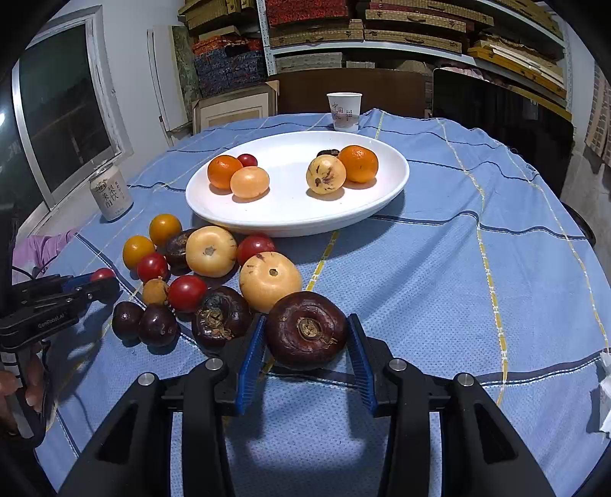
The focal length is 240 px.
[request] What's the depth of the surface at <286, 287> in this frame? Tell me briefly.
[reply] Looks like 14.4 cm.
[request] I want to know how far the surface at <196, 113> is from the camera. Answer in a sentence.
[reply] That's 125.4 cm.
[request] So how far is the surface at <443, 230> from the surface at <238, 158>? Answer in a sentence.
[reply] It's about 25.8 cm.
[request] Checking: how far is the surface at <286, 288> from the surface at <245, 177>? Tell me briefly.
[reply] Estimated: 15.1 cm.
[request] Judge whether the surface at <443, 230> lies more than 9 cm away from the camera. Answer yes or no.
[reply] yes
